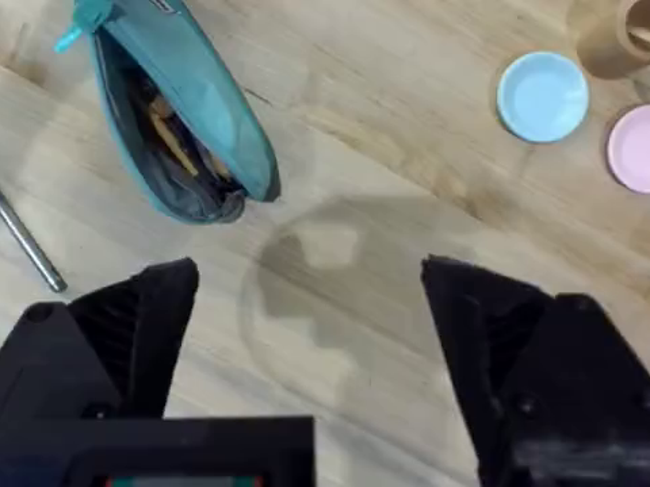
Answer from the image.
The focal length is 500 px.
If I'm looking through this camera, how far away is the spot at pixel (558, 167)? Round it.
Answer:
18 inches
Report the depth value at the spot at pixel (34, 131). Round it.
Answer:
17 inches
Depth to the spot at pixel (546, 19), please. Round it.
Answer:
18 inches
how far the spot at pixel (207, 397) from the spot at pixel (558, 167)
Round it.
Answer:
15 inches
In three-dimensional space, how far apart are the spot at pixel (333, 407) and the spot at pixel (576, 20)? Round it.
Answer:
16 inches
